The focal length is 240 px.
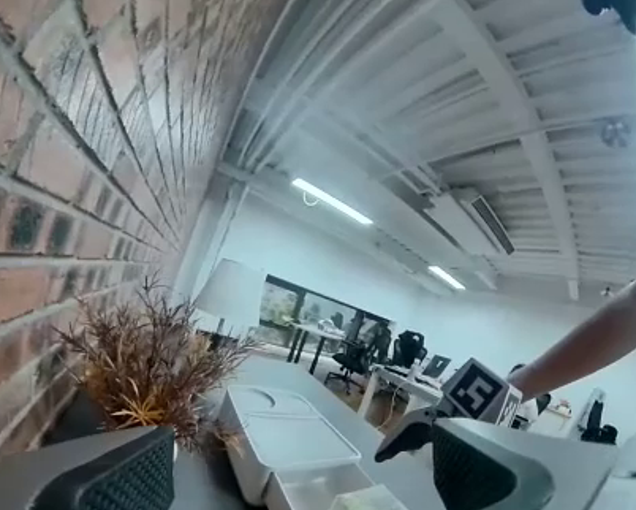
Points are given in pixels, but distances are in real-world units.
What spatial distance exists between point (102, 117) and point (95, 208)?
132 mm

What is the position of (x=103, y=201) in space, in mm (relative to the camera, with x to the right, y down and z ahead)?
(-313, -93, 280)

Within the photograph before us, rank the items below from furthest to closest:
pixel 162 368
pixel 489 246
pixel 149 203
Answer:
pixel 489 246, pixel 149 203, pixel 162 368

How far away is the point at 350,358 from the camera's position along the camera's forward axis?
3226 millimetres

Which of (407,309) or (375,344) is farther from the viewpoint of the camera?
(407,309)

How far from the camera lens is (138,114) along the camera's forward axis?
11.13 inches

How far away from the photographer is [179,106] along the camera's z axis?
45.3 centimetres

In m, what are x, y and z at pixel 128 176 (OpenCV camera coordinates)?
(-0.321, -0.150, 0.345)

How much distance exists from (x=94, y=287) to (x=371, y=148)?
2.39 meters

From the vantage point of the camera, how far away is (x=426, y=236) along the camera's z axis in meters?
3.56

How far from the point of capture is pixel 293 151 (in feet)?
9.35

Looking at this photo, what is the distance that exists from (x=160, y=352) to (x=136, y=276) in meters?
0.60

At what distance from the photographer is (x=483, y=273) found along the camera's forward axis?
3.72 metres

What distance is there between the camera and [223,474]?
268mm

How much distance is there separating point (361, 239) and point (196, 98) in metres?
3.65

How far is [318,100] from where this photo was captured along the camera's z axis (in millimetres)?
1738

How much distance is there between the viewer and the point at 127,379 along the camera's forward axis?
169mm

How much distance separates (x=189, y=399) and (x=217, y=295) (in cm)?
46.3

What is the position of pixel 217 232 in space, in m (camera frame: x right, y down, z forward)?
(-1.460, -0.369, 3.355)

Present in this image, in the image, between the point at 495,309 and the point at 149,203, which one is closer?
the point at 149,203

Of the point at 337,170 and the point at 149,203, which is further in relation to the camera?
the point at 337,170

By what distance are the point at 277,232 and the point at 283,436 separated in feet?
12.03

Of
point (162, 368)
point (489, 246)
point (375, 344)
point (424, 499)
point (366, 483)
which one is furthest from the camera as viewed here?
point (375, 344)
